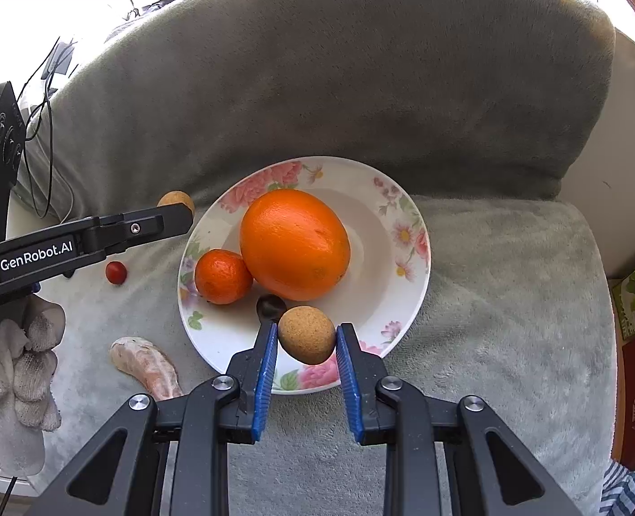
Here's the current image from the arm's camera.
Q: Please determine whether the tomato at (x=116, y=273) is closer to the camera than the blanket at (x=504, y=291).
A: No.
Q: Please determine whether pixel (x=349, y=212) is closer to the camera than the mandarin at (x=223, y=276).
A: No.
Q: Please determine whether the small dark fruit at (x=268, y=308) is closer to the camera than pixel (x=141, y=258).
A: Yes.
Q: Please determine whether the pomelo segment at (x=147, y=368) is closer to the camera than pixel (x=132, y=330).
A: Yes.
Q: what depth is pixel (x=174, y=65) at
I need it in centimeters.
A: Approximately 15.1 centimeters.
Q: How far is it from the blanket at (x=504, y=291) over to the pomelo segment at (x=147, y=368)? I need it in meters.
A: Approximately 0.267 meters.
